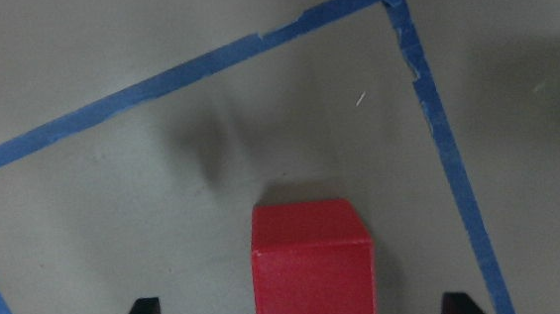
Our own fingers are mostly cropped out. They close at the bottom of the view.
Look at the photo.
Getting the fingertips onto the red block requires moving 0.7 cm to the right, 1.2 cm up and 2.6 cm forward.
